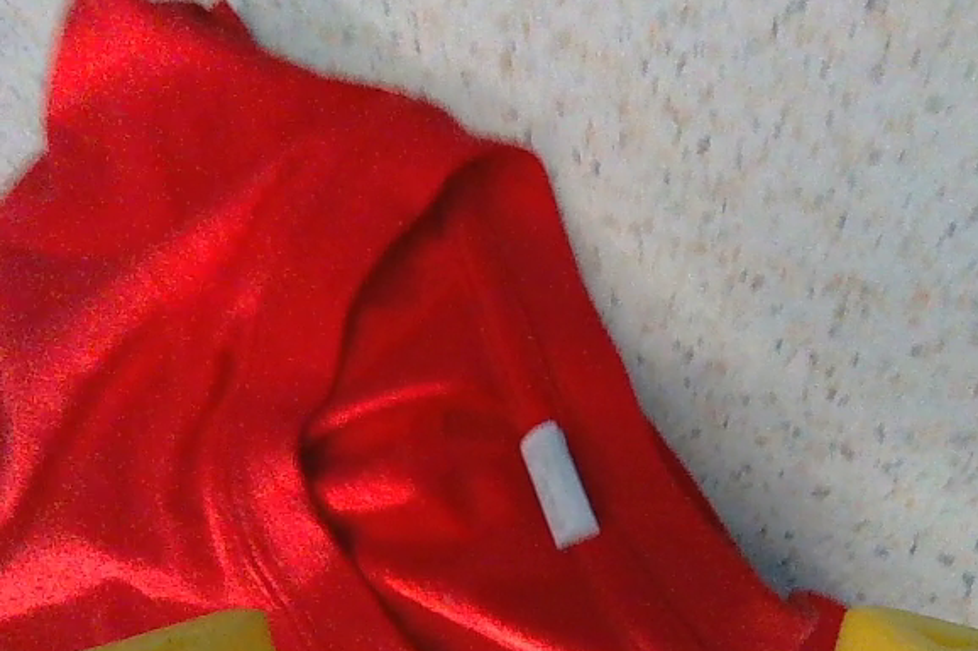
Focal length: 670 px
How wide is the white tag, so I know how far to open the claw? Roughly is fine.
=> approximately 1 centimetre
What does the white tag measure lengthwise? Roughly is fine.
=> approximately 3 centimetres
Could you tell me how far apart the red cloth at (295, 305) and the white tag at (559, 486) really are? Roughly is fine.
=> approximately 8 centimetres
